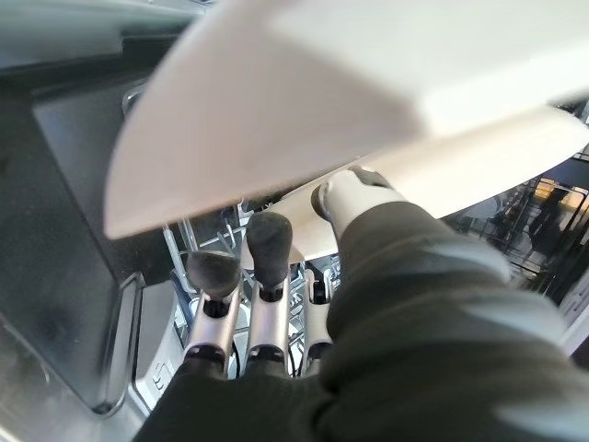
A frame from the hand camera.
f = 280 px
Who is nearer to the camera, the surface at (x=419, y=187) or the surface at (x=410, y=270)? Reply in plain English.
The surface at (x=410, y=270), it seems.
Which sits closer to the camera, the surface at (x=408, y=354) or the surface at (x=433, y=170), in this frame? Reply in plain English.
The surface at (x=408, y=354) is closer to the camera.
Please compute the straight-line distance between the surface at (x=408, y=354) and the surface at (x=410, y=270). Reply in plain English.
I'd say 1.4cm.
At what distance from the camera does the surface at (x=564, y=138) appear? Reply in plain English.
The camera is 13.9cm from the surface at (x=564, y=138).
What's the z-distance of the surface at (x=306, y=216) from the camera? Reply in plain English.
Depth: 13.1cm.
